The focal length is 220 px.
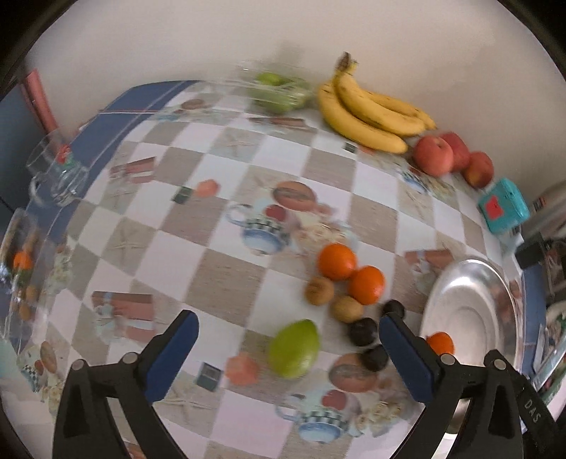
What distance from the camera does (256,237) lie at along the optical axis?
219mm

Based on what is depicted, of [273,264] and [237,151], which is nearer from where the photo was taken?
[273,264]

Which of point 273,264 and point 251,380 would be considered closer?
point 251,380

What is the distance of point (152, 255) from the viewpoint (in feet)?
0.656

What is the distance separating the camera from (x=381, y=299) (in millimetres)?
205

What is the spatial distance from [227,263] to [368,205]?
175 millimetres

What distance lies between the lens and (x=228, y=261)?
0.679 feet

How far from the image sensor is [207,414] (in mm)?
144

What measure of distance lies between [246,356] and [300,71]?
47.1 centimetres

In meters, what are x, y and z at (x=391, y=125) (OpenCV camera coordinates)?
(0.155, -0.184, 0.259)

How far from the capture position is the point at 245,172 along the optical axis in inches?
9.90

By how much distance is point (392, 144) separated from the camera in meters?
0.276

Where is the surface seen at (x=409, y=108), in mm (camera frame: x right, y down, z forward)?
(206, -236, 267)

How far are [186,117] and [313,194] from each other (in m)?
0.258

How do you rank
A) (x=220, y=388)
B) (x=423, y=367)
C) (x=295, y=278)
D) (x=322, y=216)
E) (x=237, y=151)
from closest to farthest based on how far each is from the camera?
(x=423, y=367)
(x=220, y=388)
(x=295, y=278)
(x=322, y=216)
(x=237, y=151)

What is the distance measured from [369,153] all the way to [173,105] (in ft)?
1.229

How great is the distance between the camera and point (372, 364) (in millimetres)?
165

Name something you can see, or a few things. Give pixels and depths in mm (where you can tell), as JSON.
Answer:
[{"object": "glass cup", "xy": [58, 170]}, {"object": "green pear", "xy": [294, 348], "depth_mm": 151}, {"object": "teal box", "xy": [502, 207]}]
